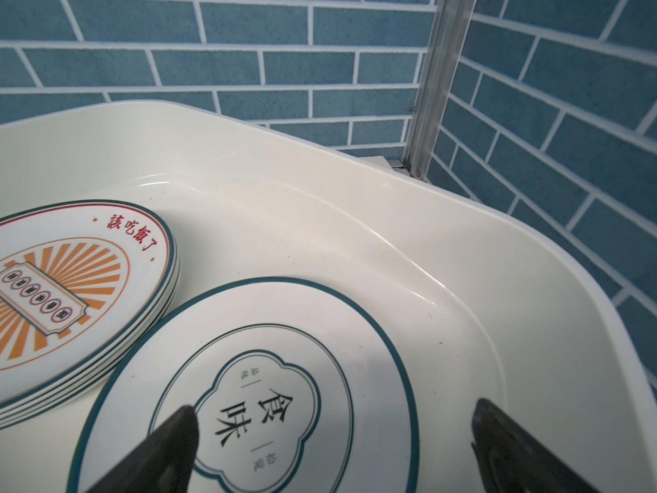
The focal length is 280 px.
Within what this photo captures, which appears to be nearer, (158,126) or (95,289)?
(95,289)

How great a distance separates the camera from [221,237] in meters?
0.287

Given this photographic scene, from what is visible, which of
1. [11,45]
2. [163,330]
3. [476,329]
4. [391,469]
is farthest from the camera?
[11,45]

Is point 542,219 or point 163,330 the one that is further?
point 542,219

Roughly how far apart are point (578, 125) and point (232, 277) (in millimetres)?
332

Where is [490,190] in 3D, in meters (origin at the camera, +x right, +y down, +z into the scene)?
(0.202, -0.065, 0.349)

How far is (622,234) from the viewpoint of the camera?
0.220 meters

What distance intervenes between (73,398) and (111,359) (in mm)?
28

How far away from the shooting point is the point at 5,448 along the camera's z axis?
0.514ft

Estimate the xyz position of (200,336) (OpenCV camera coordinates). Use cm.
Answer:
(-9.3, 6.1, 19.8)

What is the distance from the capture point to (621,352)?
123 mm

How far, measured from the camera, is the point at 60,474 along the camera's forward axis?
0.490 feet

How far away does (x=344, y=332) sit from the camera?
8.15 inches

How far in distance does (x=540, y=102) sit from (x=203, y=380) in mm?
379

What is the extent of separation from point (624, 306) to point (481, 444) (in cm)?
23.2

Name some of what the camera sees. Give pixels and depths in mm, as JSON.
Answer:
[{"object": "quatrefoil plate", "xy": [270, 342], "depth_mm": 202}]

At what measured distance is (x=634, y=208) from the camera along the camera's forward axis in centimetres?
21.1

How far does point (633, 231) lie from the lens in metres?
0.212
